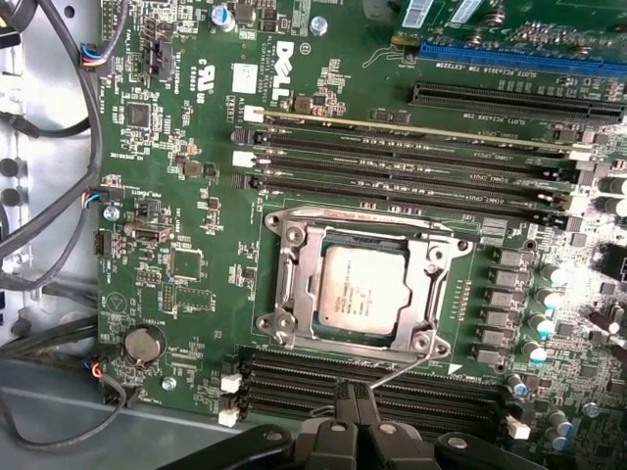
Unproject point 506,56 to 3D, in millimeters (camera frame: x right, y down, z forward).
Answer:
(85, -81, 167)

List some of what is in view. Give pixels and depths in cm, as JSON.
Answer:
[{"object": "green motherboard", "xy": [196, 285], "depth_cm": 21.4}, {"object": "cpu", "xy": [364, 289], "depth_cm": 19.7}]

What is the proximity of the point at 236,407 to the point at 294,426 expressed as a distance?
3.7 cm

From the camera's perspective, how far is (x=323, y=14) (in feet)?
0.590

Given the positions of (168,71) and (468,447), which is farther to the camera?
(168,71)

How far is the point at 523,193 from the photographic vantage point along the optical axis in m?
0.184

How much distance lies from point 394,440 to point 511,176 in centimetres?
13.7

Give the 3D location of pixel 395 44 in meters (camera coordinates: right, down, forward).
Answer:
(0.039, -0.092, 0.179)

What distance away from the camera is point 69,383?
0.795 feet

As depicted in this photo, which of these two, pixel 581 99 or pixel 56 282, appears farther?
pixel 56 282

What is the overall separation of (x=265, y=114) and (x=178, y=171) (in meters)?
0.064

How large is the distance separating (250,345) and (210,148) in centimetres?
10.9

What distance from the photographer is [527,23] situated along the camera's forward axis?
5.22 inches

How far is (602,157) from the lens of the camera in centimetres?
18.1

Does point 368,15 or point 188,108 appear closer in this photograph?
point 368,15

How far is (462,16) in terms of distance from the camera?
0.439 feet

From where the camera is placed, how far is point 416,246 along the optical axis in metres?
0.190

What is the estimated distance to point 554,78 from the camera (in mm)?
176
